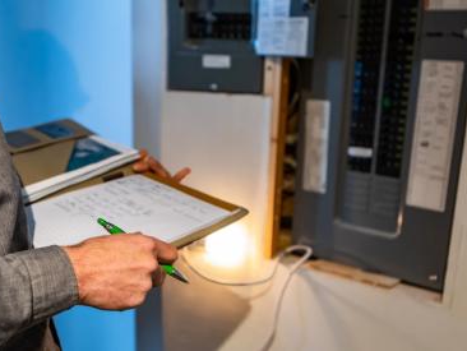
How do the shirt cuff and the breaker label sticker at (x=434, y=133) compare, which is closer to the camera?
The shirt cuff.

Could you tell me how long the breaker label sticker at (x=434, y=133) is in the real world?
24 cm.

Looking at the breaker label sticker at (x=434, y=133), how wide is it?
7 cm.

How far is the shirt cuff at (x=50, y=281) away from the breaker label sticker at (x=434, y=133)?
71 cm.

